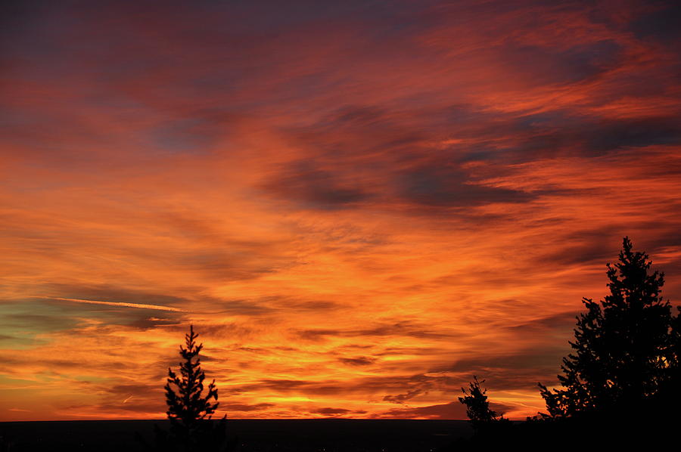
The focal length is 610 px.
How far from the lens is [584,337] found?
4544cm

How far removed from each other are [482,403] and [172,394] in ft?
115

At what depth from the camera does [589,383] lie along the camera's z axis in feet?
148

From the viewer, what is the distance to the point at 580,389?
4550 centimetres

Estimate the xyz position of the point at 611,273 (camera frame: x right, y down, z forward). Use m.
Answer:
(19.82, 3.52, 44.84)

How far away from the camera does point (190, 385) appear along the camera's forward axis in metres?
47.8

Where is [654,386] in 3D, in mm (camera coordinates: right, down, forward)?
(21126, 10804, 41125)

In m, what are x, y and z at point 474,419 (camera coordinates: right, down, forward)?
(14.65, 21.29, 67.12)

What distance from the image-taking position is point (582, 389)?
45.4 metres

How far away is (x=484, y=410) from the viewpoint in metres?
67.2

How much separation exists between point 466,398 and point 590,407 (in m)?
23.2

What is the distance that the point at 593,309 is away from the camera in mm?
45469

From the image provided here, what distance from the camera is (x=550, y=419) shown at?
154 feet

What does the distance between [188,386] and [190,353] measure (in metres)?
2.54

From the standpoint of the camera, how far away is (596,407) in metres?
43.6
